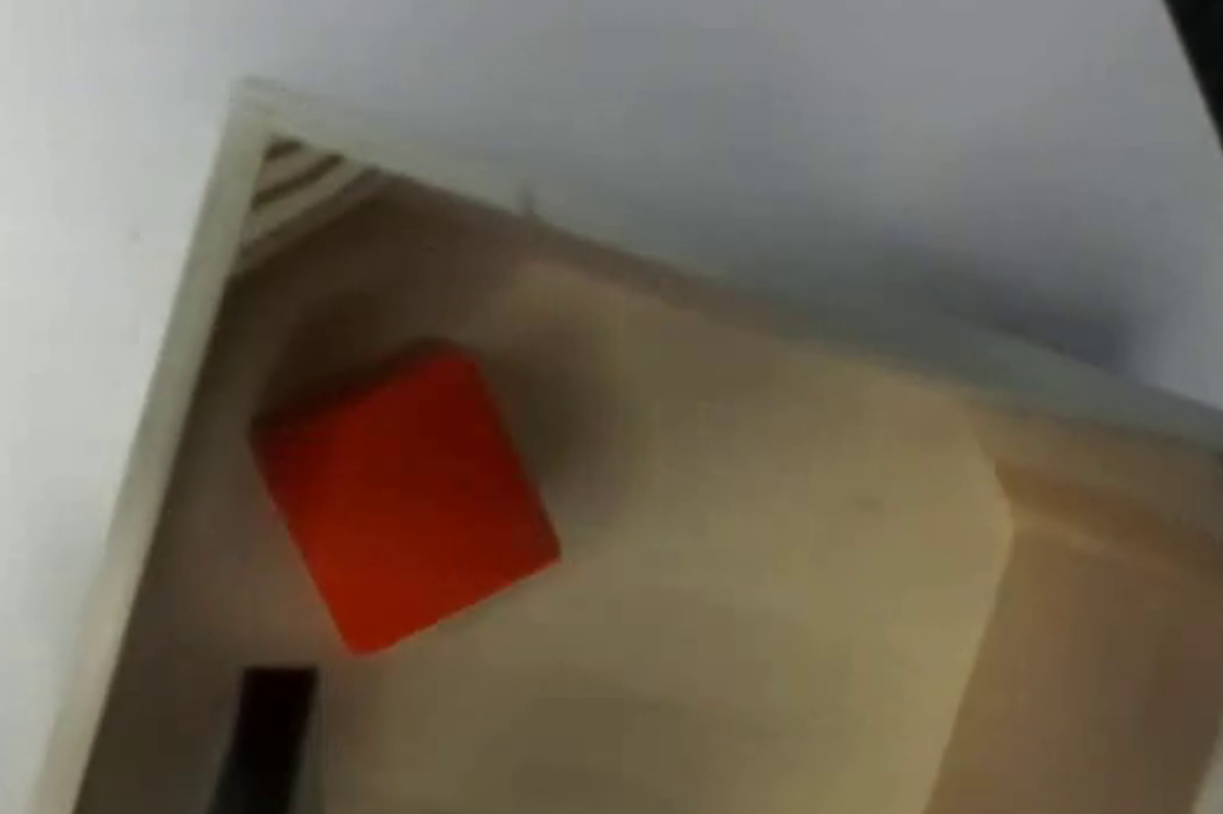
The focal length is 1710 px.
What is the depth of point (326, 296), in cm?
23.4
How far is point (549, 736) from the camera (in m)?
0.250
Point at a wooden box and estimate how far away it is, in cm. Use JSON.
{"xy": [773, 801], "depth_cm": 25.7}
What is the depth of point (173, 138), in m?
0.229
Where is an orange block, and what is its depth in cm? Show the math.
Position in the image: (391, 463)
Opposite edges: (354, 388), (459, 610)
Span in the image = sqrt((459 - 354)**2 + (610 - 388)**2) = 246 px
Real span ~ 3.1 cm
Depth = focal length * real span / span in the image = 1710 * 3.1 / 246 = 21.5 cm
